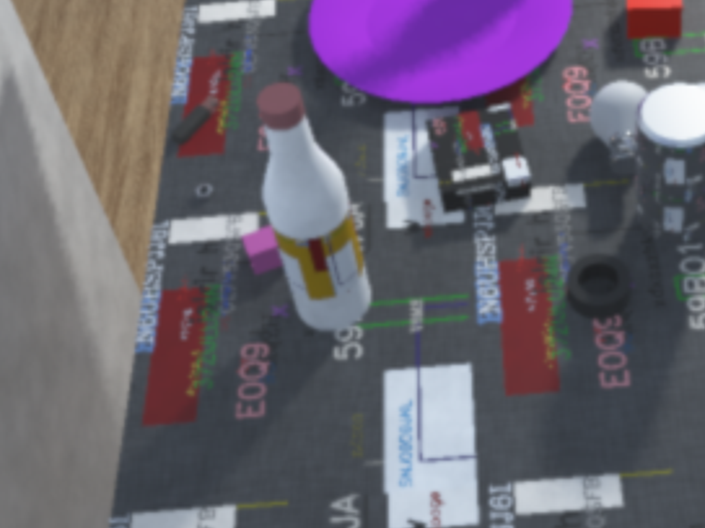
| deeper object, the block at (654, 6) vs the spot at (304, 265) | The block at (654, 6). |
| the bulb at (618, 122) depth | 45.2 inches. |
| the spot at (561, 22) camera depth | 50.2 inches. |
| estimated 3D distance, the bulb at (618, 122) to the box at (478, 159) | 4.7 inches. |
